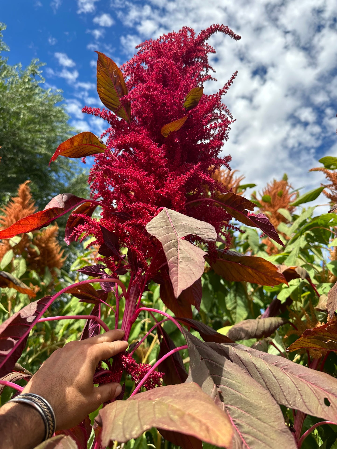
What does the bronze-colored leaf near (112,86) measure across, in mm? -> 54 mm
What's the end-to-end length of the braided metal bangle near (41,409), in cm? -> 5.5 cm
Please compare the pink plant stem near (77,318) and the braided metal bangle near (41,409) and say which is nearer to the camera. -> the braided metal bangle
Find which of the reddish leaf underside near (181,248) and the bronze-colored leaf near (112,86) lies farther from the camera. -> the bronze-colored leaf
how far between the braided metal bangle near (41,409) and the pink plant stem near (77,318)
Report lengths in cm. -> 15.6 cm
